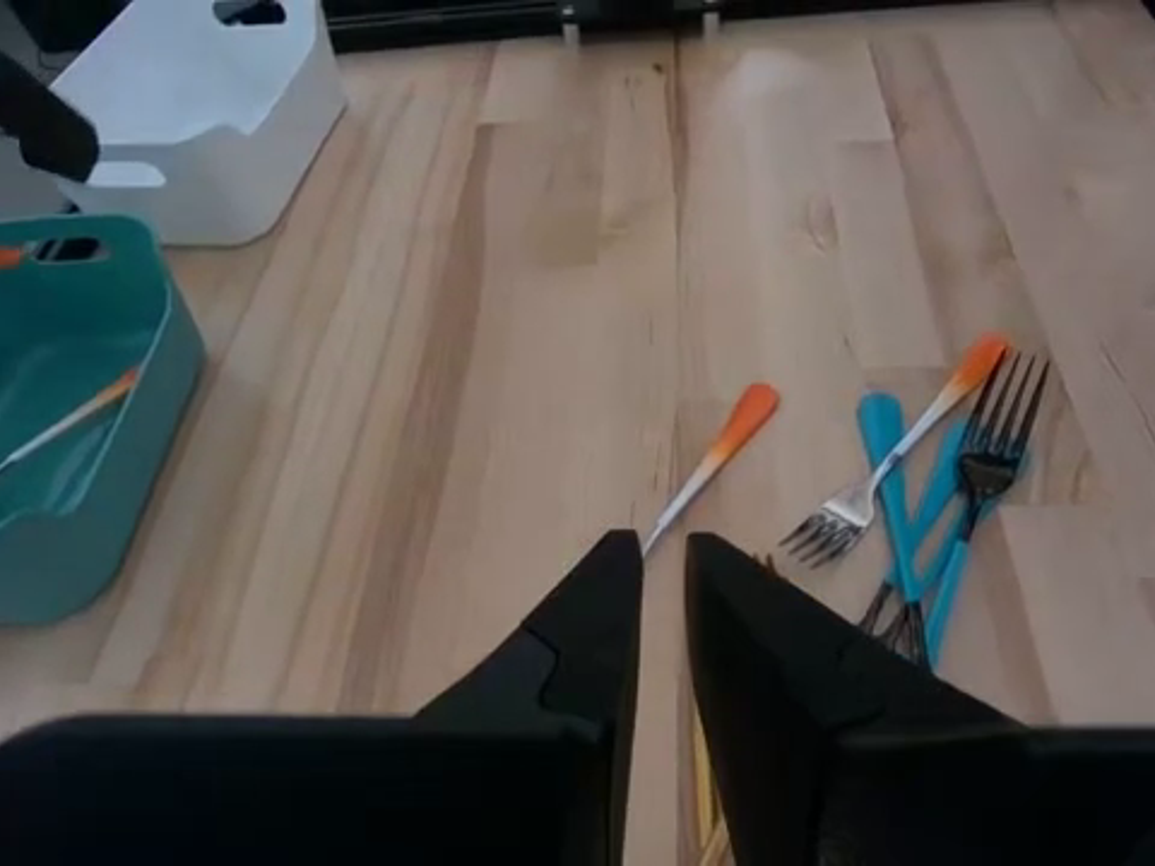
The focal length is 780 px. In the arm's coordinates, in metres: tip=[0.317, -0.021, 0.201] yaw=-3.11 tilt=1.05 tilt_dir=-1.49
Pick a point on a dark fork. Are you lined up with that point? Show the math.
Dark fork: pixel (994, 441)
Going straight down, the gripper lands: below the image
Error right in the image ≈ 0.149 m
Error up in the image ≈ 0.170 m
Image right, in the arm's axes = (cos(yaw), sin(yaw)) = (cos(-3.11), sin(-3.11)) = (-1.000, -0.032)
Image up, in the arm's axes = (-sin(yaw), cos(yaw)) = (0.032, -1.000)
Move = error right × image right + error up × image up = 0.149 × (-1.000, -0.032) + 0.170 × (0.032, -1.000) = (-0.144, -0.175) m
Goal = tip + move = (0.317, -0.021) + (-0.144, -0.175) = (0.173, -0.196) m
Distance to move = √((-0.144)² + (-0.175)²) = 0.227 m
Lined up (within 0.02 m)? 0.227 ≥ 0.02, so no
